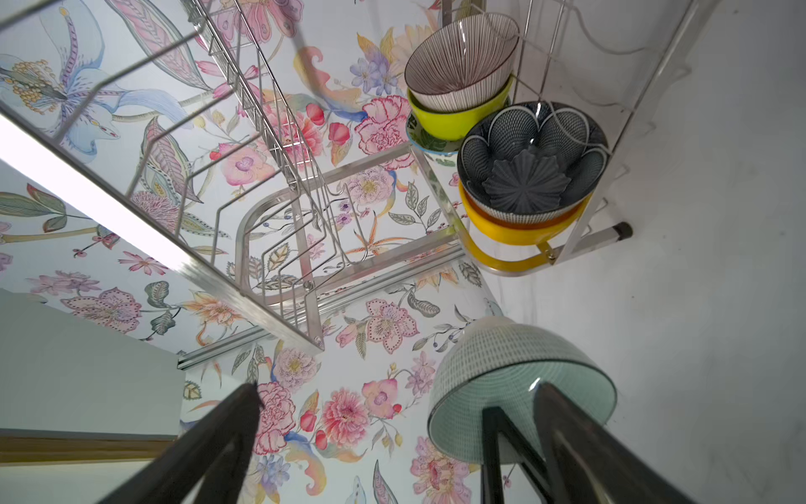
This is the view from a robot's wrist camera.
Which side of the lime green bowl at [449, 127] are the jaws on in the picture, left or right?
(A) right (B) left
-> (B) left
The lime green bowl at [449, 127] doesn't move. Which way, right or left, does the rack at [315, 286] need to travel in the image to reach it?
(A) right (B) left
-> (A) right
To put the lime green bowl at [449, 127] at the rack at [315, 286], which way in the frame must it move? Pick up or down.
(A) down (B) up
-> (A) down
Would the fingertips overshoot the level of the lime green bowl at [449, 127] were the gripper moved 500 mm forward along its axis?
(A) No (B) Yes
-> (B) Yes
